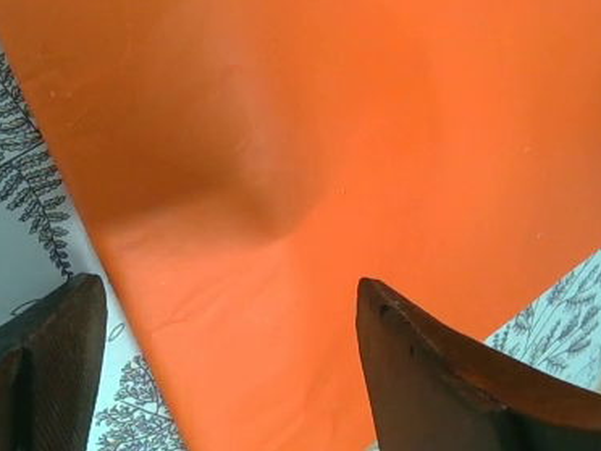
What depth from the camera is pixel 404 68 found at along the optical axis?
0.592 ft

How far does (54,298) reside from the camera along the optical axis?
122 mm

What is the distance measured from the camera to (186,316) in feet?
0.54

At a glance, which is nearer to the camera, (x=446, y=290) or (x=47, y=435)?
(x=47, y=435)

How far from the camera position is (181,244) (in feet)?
0.51

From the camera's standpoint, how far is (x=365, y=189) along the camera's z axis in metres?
0.19

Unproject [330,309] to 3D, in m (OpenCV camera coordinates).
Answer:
(0.009, 0.026, 0.198)

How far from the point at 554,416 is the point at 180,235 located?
0.10m

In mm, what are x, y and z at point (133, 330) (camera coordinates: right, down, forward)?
(-43, 27, 158)

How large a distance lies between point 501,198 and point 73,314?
165 mm

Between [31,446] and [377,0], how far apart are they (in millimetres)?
132

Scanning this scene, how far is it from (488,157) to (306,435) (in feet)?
0.36

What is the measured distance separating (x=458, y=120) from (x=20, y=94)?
13.3 cm

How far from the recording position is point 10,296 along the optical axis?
0.443 feet

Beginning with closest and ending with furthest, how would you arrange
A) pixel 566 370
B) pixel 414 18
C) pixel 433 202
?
pixel 414 18, pixel 433 202, pixel 566 370

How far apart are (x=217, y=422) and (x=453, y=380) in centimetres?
11.4

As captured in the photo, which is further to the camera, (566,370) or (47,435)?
(566,370)

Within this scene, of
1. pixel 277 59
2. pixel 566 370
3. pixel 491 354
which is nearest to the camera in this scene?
pixel 491 354

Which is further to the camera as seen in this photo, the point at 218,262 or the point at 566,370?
the point at 566,370

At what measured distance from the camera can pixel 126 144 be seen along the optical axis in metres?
0.14

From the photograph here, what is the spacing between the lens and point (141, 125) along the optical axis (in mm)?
137

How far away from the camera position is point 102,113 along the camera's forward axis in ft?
0.43

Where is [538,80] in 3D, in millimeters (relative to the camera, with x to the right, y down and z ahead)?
(79, -49, 222)
